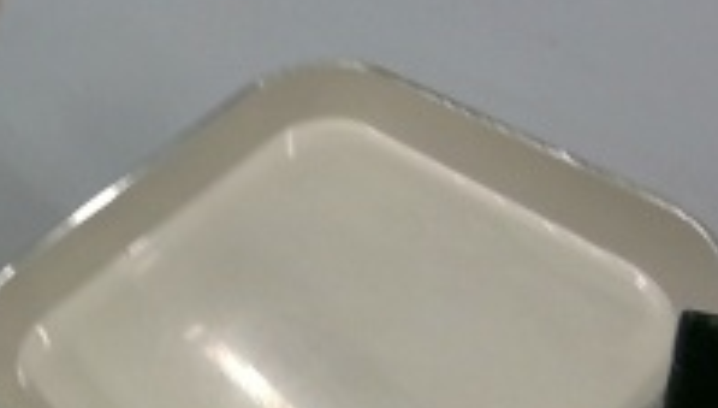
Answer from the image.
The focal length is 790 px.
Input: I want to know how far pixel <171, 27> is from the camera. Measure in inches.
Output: 12.7 inches
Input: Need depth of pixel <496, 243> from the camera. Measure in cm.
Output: 21.7 centimeters
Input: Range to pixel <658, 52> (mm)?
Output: 265 millimeters
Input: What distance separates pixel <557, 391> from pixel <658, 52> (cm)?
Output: 12.7 centimeters
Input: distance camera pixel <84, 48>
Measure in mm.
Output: 322 millimeters
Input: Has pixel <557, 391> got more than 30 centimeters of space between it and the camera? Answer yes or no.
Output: no
